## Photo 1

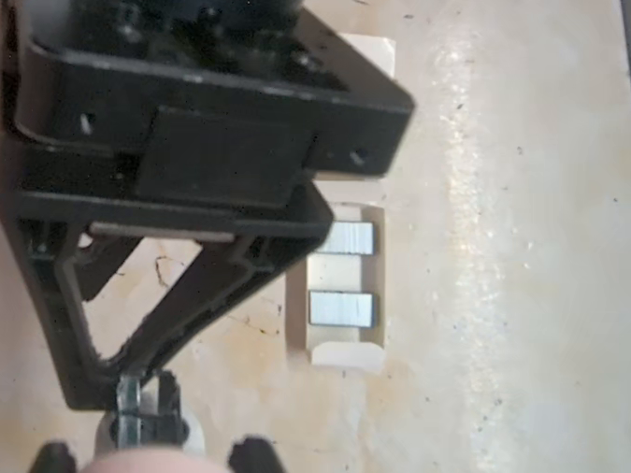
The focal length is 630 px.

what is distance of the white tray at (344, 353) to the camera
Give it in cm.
26.6 centimetres

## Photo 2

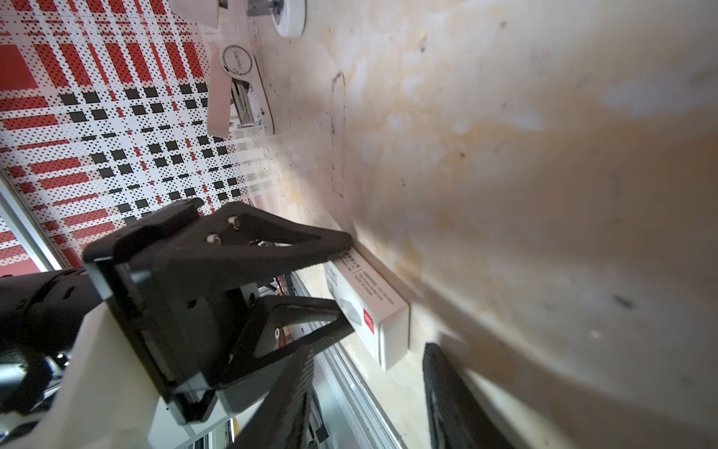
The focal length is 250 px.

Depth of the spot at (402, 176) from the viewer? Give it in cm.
8.4 centimetres

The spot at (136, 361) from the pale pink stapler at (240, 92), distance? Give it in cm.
18.2 centimetres

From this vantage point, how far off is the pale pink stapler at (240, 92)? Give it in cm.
20.6 centimetres

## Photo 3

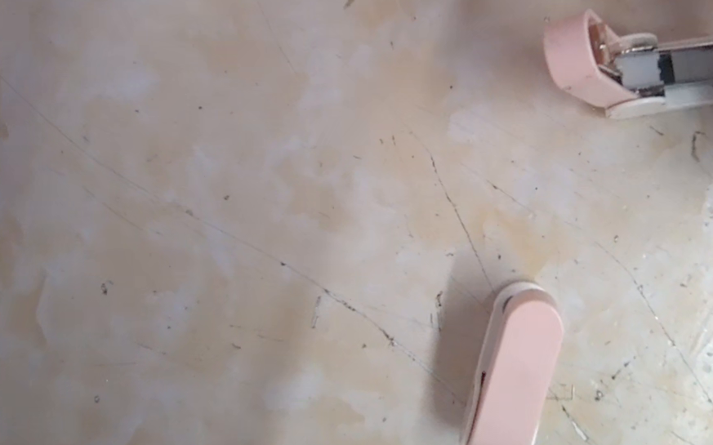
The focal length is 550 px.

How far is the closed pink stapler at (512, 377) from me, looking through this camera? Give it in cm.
19.6 centimetres

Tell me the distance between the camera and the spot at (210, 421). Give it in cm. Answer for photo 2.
27.8 centimetres

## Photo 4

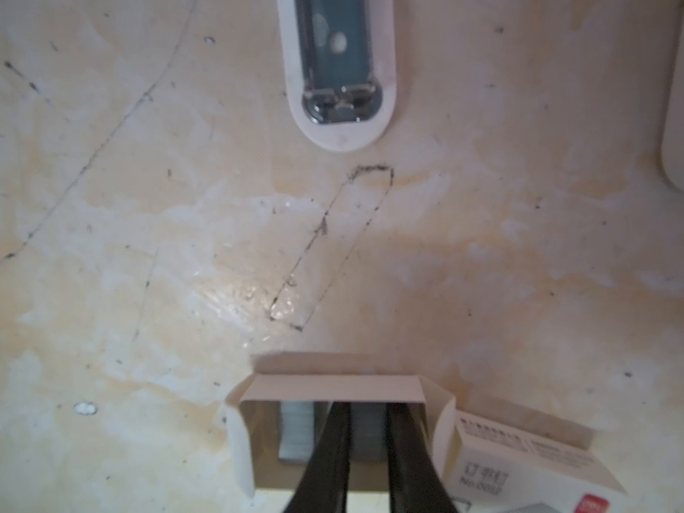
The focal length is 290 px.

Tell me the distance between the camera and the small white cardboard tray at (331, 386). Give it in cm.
9.1 centimetres

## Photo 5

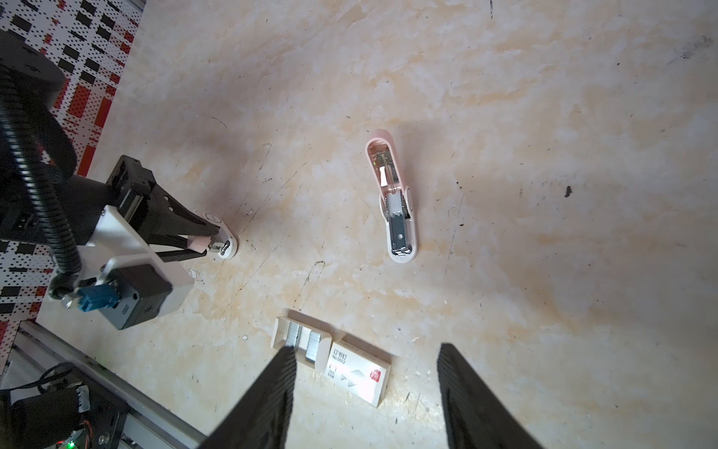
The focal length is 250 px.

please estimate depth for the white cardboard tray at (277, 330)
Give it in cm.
25.8 centimetres

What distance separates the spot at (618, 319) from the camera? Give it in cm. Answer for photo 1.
30.4 centimetres

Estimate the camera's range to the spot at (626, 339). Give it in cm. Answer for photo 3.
22.1 centimetres

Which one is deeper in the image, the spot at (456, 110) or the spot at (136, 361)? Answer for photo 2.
the spot at (136, 361)

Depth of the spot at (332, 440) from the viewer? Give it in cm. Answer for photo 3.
24.4 centimetres

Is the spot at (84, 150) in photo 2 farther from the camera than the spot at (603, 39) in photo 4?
yep

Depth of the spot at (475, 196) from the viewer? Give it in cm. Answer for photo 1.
29.4 centimetres

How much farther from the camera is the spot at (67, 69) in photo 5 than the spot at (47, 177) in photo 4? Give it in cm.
45.2 centimetres

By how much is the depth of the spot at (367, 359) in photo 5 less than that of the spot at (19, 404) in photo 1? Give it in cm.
4.1 centimetres

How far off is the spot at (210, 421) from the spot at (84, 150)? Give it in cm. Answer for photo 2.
61.0 centimetres

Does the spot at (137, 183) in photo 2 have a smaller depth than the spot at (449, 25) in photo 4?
nope

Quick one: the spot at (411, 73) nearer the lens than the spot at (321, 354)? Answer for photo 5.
nope

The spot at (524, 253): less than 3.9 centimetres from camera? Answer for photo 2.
nope

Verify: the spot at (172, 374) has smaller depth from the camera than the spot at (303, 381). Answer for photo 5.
nope

